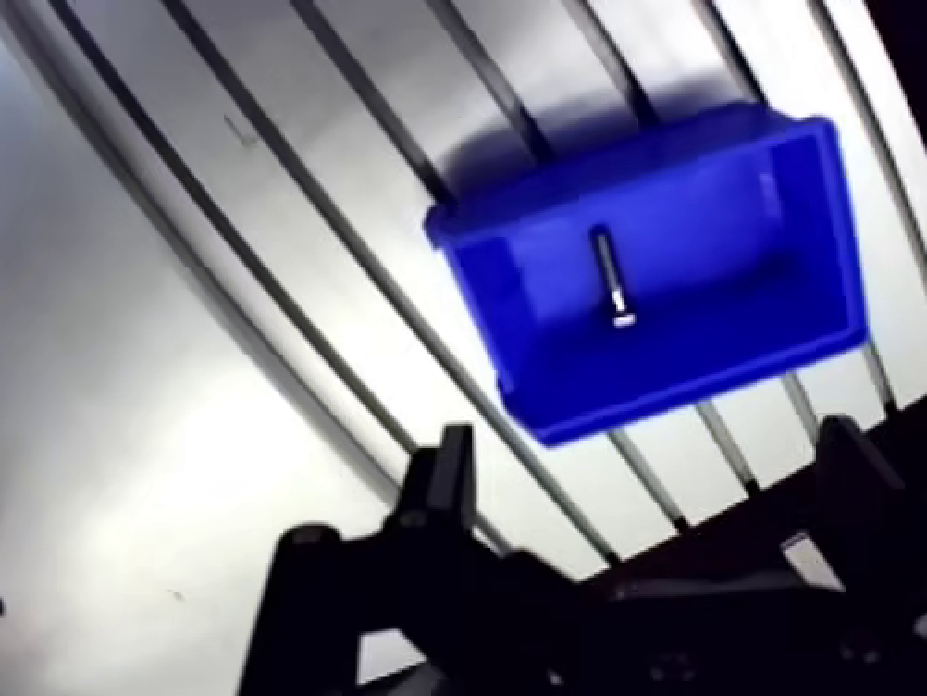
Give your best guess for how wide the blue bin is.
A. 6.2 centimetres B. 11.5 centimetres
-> B
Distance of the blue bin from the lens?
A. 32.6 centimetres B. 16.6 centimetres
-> A
